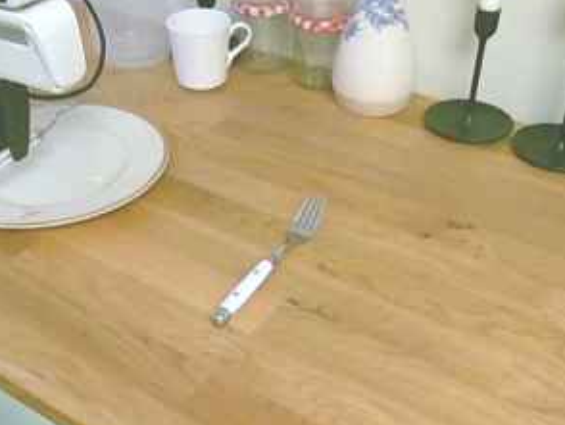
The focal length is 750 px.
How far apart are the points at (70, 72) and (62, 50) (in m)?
0.020
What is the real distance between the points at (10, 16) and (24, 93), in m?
0.112
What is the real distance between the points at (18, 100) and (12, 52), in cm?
7.0
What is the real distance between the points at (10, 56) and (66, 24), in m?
0.062
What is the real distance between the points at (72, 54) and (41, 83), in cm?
3.8
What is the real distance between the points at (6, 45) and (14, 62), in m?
0.016
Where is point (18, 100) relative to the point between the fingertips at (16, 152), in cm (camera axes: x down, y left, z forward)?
-4.3, -1.8, -4.8
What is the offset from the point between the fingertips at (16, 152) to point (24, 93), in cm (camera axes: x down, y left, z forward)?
-5.0, -2.3, -4.6
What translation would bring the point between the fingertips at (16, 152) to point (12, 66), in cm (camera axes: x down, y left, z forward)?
-6.2, -3.1, -10.1
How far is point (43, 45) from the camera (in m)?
0.620
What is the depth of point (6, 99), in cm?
70.2
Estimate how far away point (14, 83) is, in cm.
69.3
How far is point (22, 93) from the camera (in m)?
0.713
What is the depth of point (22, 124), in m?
0.733
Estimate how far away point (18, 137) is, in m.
0.738
